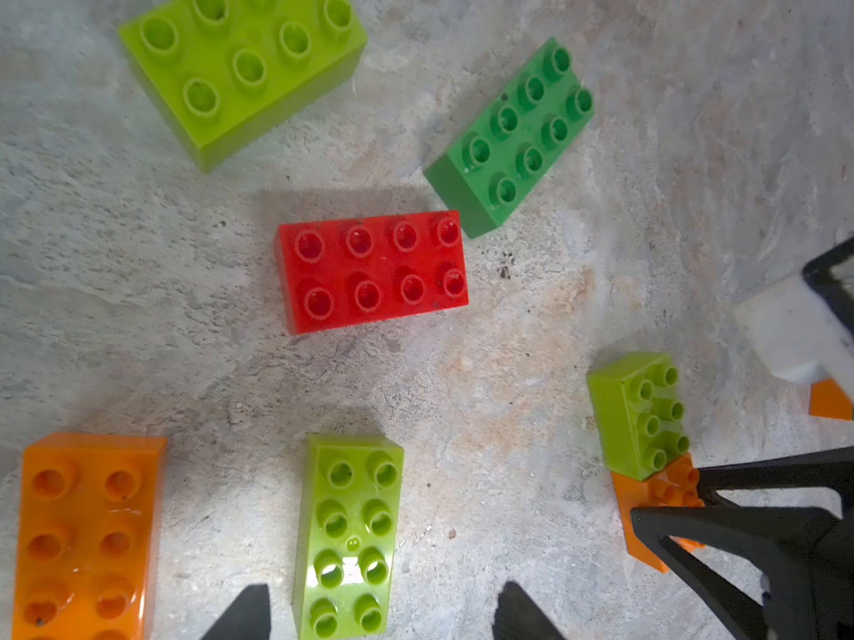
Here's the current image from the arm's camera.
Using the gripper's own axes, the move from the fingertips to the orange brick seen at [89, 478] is 8 cm left, 2 cm up and 2 cm forward.
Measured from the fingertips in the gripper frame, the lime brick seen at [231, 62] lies 4 cm left, 11 cm up and 7 cm forward.
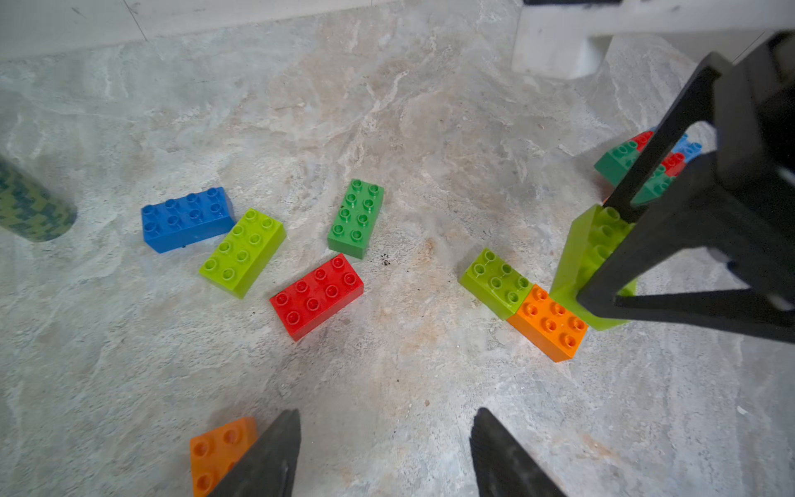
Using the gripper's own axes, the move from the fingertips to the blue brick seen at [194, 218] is 15 cm left, 2 cm up and 14 cm forward.
